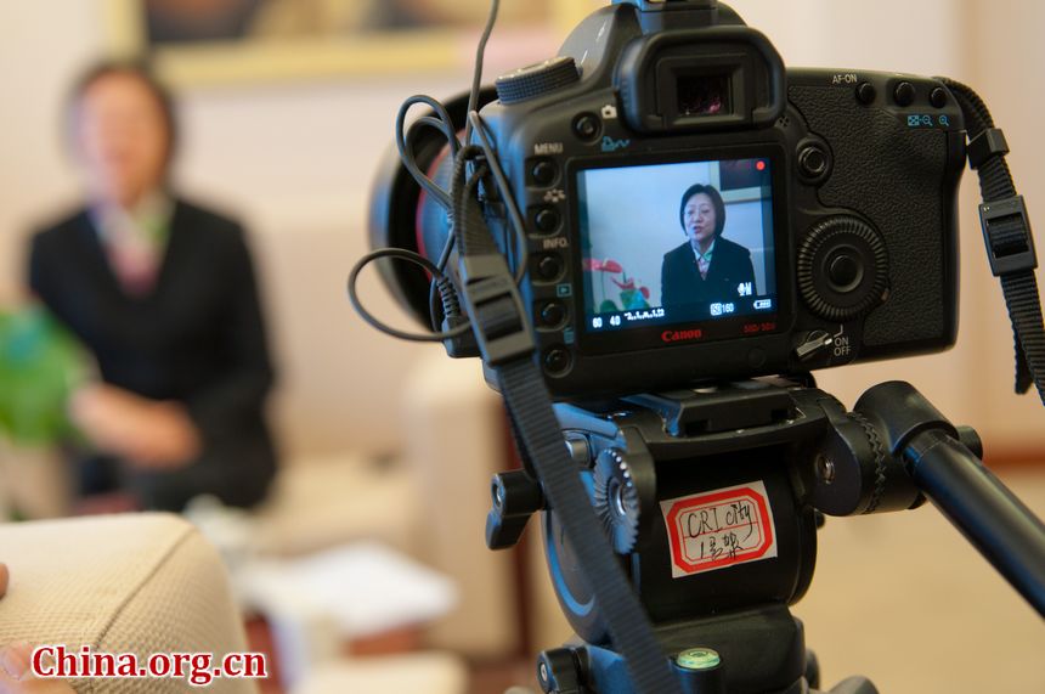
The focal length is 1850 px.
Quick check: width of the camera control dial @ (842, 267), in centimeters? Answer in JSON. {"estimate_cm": 3.5}
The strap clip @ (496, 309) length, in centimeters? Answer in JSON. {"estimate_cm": 3.3}
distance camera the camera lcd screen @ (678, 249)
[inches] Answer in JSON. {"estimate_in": 23.3}
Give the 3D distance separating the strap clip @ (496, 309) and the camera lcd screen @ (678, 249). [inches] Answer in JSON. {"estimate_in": 2.8}
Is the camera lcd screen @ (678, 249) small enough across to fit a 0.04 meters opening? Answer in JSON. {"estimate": false}
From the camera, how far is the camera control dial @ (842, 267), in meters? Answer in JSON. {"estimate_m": 0.616}
